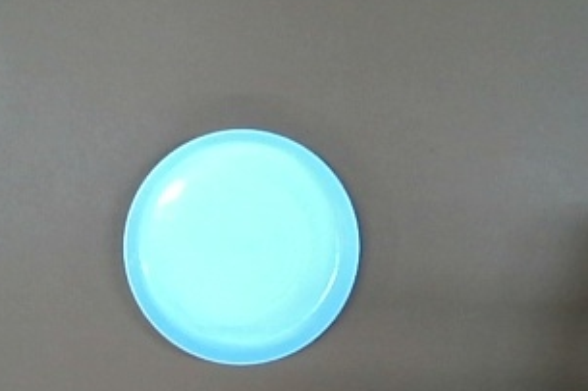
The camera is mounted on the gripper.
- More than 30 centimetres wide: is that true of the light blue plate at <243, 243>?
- No
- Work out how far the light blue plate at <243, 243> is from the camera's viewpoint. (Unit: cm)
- That's 60.3 centimetres.
